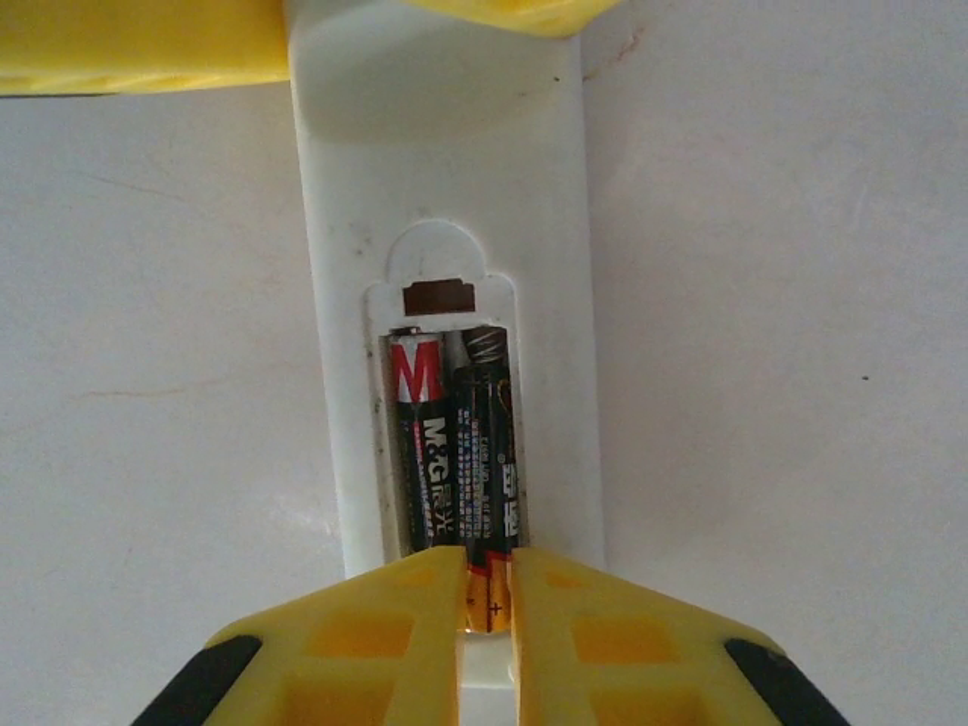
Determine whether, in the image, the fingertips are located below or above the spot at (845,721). Above
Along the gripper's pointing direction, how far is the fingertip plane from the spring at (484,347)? 1.9 centimeters
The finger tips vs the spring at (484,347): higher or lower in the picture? Lower
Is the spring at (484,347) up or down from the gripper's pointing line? Up
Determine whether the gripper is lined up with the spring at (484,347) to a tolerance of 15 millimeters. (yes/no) No
